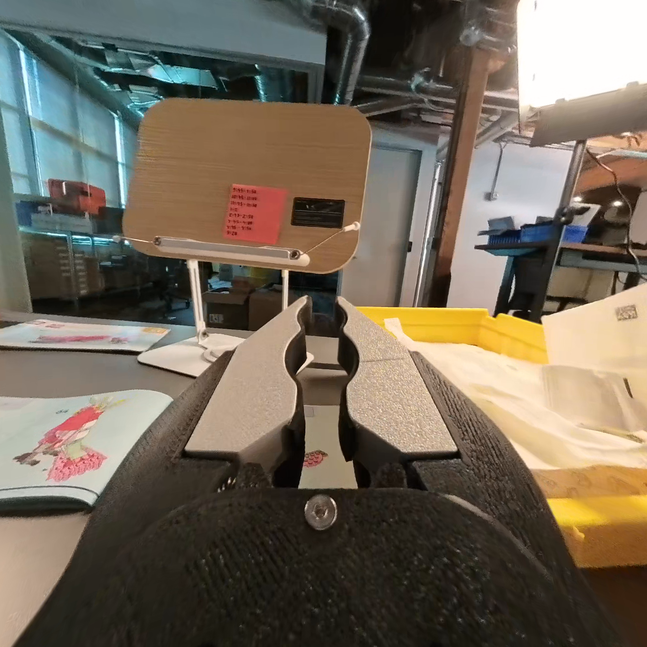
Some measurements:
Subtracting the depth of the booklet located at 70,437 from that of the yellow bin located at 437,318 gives 18.7 centimeters.
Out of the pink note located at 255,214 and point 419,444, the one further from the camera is the pink note located at 255,214.
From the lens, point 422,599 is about 4.0 centimeters away.
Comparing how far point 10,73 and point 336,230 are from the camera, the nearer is point 336,230.
